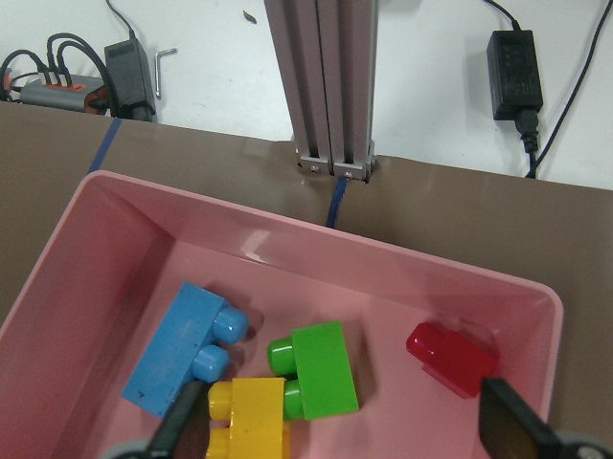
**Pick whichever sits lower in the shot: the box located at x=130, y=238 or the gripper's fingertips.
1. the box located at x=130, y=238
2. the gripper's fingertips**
2.

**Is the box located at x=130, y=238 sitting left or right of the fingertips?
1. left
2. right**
1.

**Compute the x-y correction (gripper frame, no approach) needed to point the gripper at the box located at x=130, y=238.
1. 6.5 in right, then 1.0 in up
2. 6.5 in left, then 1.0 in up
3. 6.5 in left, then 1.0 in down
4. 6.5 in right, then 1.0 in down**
2.

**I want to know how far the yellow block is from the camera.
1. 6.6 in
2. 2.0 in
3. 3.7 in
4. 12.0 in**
4.

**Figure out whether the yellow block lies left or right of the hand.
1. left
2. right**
1.

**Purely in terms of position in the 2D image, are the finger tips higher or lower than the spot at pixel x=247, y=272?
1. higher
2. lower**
2.

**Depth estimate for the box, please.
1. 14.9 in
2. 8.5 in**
1.

